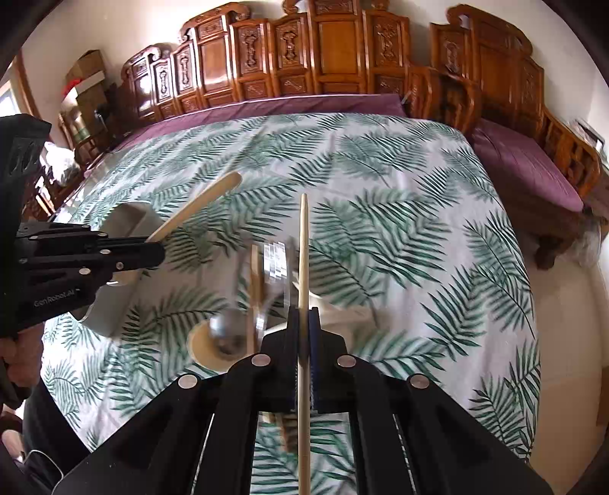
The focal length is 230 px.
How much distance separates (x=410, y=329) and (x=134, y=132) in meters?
2.063

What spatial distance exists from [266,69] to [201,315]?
1257 millimetres

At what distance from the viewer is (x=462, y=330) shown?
188 millimetres

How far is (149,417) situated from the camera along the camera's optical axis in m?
0.047

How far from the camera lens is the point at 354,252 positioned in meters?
0.261

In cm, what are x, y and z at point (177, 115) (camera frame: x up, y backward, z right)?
(96.1, -121.4, -85.7)

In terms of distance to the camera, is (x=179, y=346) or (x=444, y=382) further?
(x=179, y=346)

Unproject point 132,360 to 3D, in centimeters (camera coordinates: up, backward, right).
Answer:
(-12.4, -20.8, -20.6)

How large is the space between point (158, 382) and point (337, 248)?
0.254m

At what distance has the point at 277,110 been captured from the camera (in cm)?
86.1

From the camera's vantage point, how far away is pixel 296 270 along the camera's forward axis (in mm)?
254

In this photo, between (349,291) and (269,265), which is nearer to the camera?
(349,291)

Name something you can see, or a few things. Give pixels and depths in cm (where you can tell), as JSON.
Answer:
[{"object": "metal spoon", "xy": [222, 339], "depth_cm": 20.2}, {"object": "wooden chopstick", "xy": [303, 248]}]

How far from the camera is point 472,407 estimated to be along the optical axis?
141mm

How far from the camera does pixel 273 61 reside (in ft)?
2.911

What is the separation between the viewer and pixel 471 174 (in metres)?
0.325

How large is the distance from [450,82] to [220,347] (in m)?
0.866

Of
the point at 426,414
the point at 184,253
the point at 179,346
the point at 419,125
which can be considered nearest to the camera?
the point at 426,414
